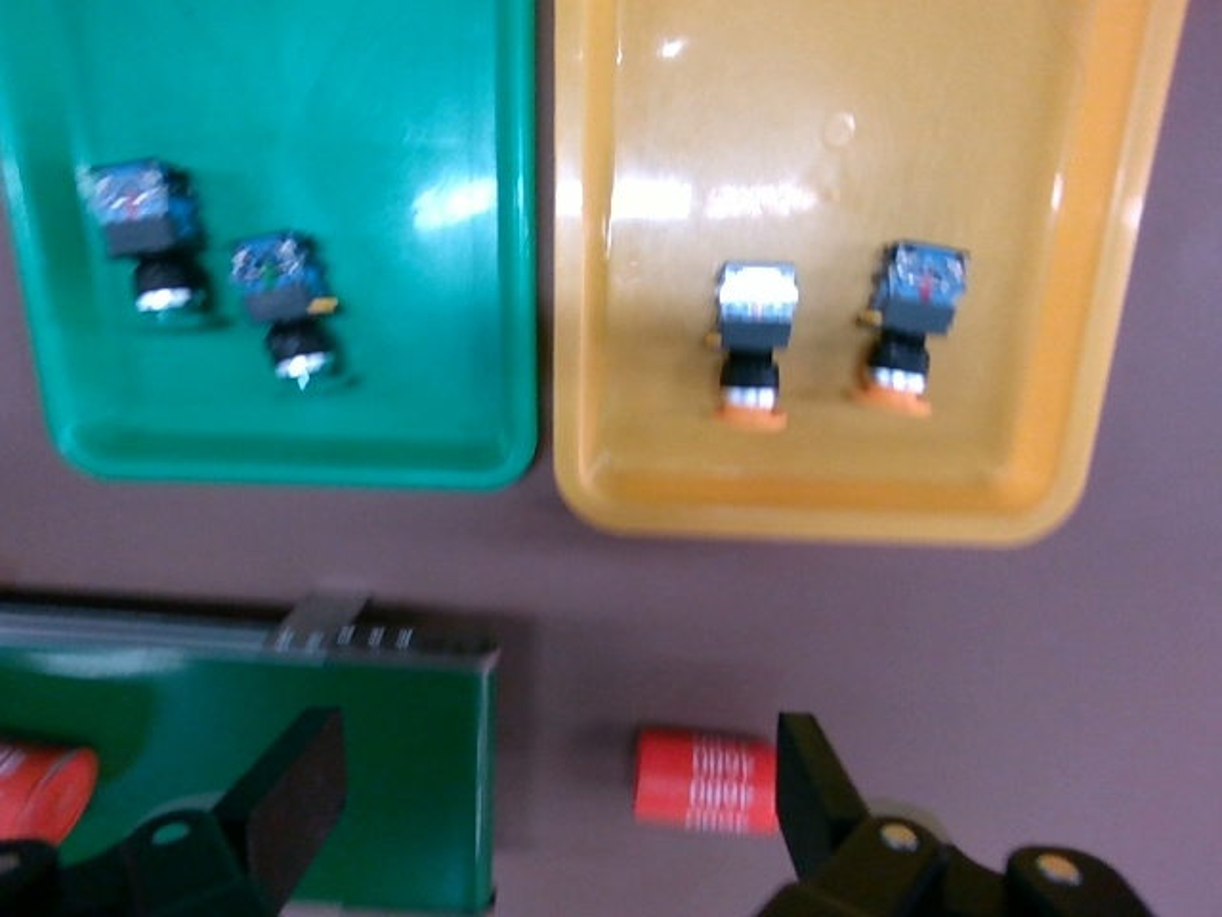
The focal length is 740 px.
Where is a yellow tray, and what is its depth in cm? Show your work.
Location: (804, 132)
Endpoints: (556, 272), (1127, 272)
Size in pixels = 1127 - 556 = 571 px
Real size ~ 26.8 cm
Depth = focal length * real size / size in pixels = 740 * 26.8 / 571 = 34.7 cm
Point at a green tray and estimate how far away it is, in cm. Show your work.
Location: (367, 125)
Endpoints: (16, 244), (533, 244)
Size in pixels = 533 - 16 = 517 px
Real size ~ 25.2 cm
Depth = focal length * real size / size in pixels = 740 * 25.2 / 517 = 36.1 cm
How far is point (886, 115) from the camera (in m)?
0.348
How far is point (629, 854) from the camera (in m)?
0.465
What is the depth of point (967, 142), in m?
0.350
